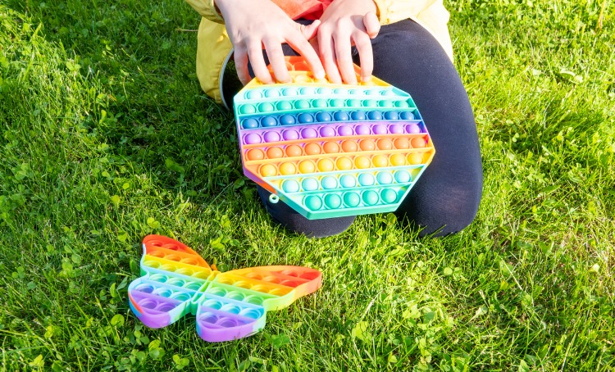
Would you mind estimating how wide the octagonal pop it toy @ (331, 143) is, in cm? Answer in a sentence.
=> The breadth of the octagonal pop it toy @ (331, 143) is about 20.0 cm.
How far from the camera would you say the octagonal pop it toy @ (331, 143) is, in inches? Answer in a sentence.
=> Relative to the camera, the octagonal pop it toy @ (331, 143) sits at a depth of 35.5 in.
